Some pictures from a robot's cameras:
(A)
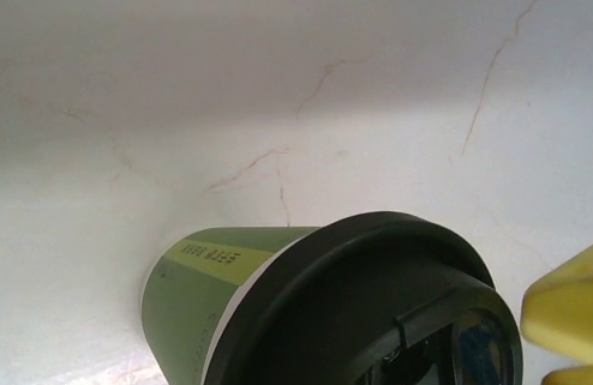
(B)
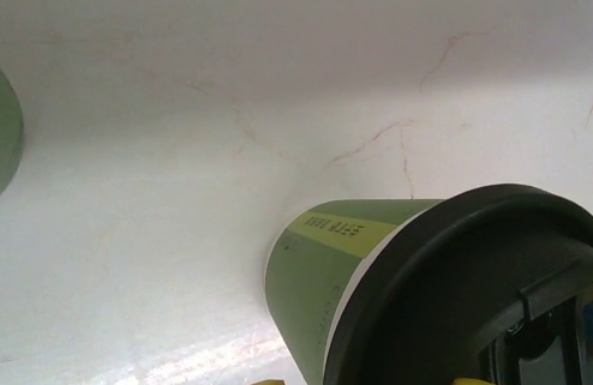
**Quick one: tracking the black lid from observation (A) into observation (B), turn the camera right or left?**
Right

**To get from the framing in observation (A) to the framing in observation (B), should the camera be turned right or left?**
Left

